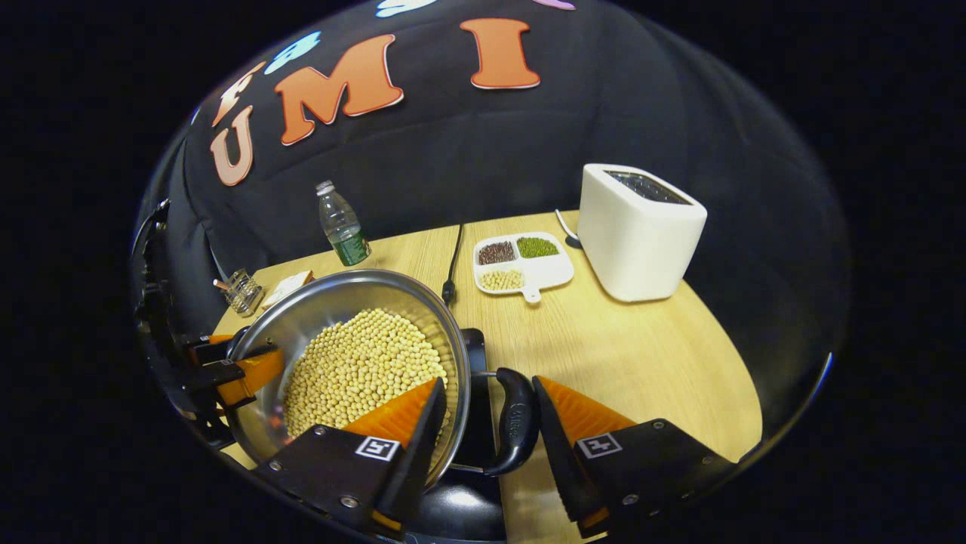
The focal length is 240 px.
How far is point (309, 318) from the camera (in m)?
0.240
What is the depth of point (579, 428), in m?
0.085
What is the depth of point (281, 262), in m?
0.641
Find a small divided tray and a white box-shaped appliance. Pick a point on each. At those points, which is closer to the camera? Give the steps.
Small divided tray: at (548, 270), depth ≈ 35.6 cm
White box-shaped appliance: at (642, 220), depth ≈ 21.0 cm
Depths: 21.0 < 35.6
Closer: white box-shaped appliance
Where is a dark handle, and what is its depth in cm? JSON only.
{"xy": [518, 429], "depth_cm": 10.7}
